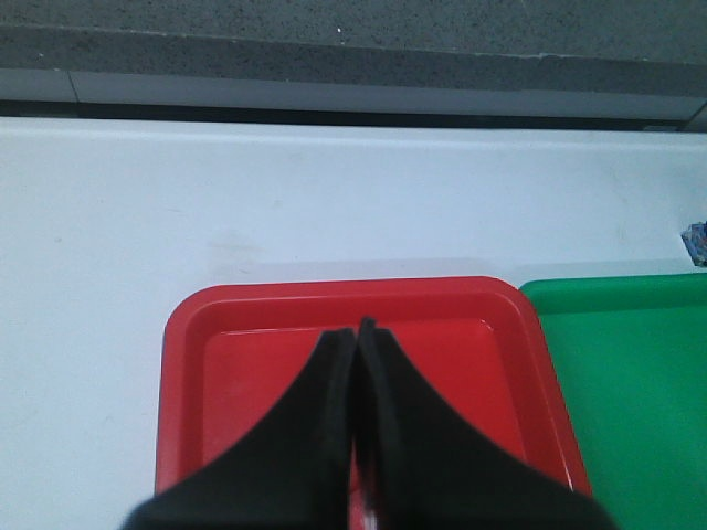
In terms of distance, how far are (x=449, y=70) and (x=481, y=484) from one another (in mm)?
427

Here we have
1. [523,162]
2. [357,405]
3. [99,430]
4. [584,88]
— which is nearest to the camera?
[357,405]

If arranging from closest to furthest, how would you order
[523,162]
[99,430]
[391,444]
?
1. [391,444]
2. [99,430]
3. [523,162]

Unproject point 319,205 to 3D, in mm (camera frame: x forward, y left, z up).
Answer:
(458, 29, 29)

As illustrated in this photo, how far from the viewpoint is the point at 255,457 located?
0.223 feet

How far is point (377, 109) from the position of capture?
505mm

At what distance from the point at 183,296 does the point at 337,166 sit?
0.576 ft

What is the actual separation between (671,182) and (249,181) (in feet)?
1.320

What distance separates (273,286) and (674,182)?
0.407 m

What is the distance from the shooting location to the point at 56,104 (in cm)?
45.9

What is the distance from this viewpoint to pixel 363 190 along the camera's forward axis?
0.474m

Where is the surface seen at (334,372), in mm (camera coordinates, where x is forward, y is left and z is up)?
(96, 4, -23)

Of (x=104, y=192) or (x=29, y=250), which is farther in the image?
(x=104, y=192)

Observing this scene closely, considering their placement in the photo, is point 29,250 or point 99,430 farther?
point 29,250

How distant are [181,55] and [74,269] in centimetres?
17.6

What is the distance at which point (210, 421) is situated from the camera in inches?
13.95

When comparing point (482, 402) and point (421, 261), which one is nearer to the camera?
point (482, 402)

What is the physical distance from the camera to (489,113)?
52.7 centimetres

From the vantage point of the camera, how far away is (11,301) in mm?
375

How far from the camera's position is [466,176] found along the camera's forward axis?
498 millimetres

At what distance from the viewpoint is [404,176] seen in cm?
48.9

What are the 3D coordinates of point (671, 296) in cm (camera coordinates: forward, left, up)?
(44.5, -25.8, -4.6)

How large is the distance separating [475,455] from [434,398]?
17 mm
